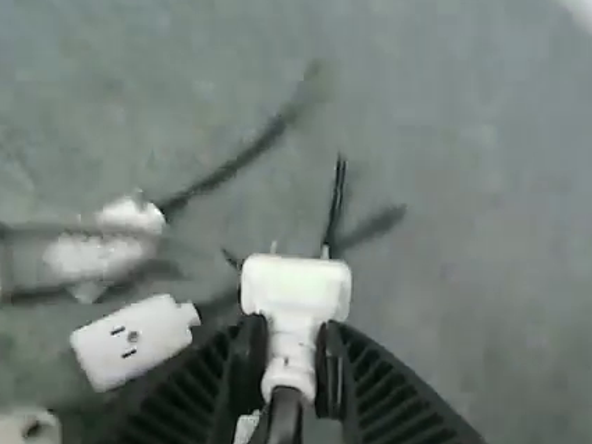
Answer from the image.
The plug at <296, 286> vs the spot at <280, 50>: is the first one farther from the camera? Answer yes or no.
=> No
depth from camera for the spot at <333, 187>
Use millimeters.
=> About 369 millimeters
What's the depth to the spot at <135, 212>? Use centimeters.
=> About 33.4 centimeters
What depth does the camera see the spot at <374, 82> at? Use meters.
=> About 0.406 meters
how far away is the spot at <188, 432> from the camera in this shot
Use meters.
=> About 0.093 meters
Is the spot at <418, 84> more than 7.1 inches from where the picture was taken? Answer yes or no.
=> Yes
